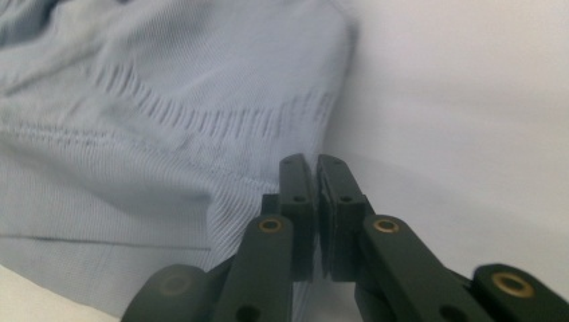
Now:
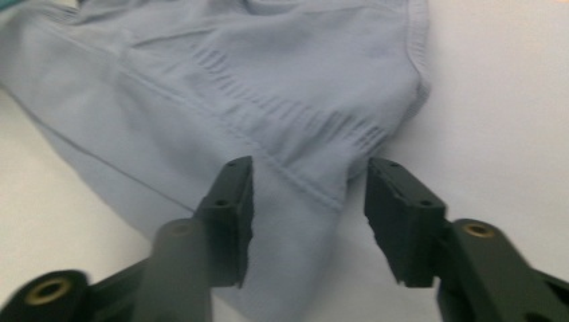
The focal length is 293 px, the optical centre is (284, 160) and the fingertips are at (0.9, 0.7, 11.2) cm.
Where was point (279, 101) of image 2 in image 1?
[226, 116]
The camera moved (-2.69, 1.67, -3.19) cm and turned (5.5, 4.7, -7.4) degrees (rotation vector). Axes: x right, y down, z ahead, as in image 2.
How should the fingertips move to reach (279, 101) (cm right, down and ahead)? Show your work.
Same point in image 1: (226, 116)
Lens distortion: small
Without the rotation = (226, 116) rotated by (-5.5, -4.7, 7.4) degrees = (206, 135)
Disparity in x = 206 - 279 = -73 px
Pixels from centre = 206 - 284 = -78 px
Depth = (focal length * move right - pixels from centre * move ahead) / disparity = (293 * (-2.69) - (-78) * (-3.19)) / (-73) = (-788.17 - 248.82) / (-73) = -1036.99 / (-73) = 14.2 cm
Right of the camera = (x - centre x) * depth / focal length = (279 - 284) * 14.2 / 293 = -0.2 cm
Down from the camera = (y - centre y) * depth / focal length = (101 - 160) * 14.2 / 293 = -2.9 cm
Offset = (right, down, depth) - fingertips = (-0.2, -2.9, 14.2) - (0.9, 0.7, 11.2) = (-1.1, -3.6, 3.0) cm
If I closed now, would that point be between the fingertips? no
